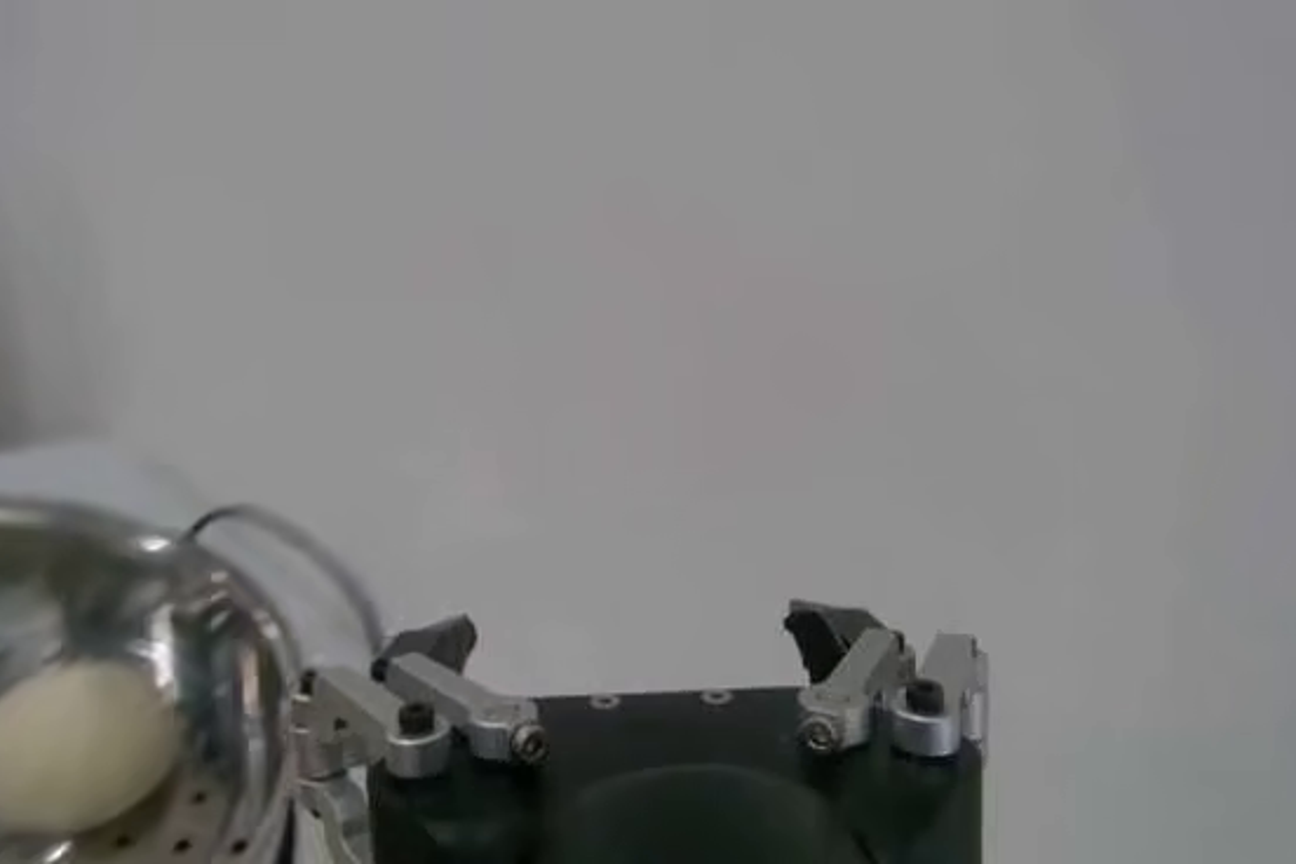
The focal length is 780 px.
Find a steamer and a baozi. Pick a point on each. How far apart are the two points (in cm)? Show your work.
Steamer: pixel (224, 670), depth ≈ 34.2 cm
Baozi: pixel (73, 740), depth ≈ 31.0 cm
Gap across the image ≈ 5.0 cm
Depth gap = 34.2 - 31.0 = 3.2 cm
Distance = sqrt(gap across the image^2 + depth gap^2) = sqrt(5.0^2 + 3.2^2) = 5.9 cm
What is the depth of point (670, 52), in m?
0.404
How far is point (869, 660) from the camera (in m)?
0.172
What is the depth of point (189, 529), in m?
0.739
